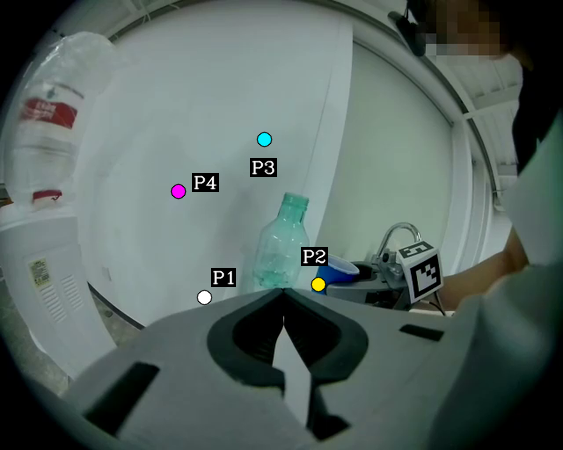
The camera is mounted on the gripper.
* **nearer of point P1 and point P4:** point P4
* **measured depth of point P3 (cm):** 39.9
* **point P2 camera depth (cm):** 20.7
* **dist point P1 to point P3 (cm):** 65.7
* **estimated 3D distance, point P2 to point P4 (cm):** 52.4
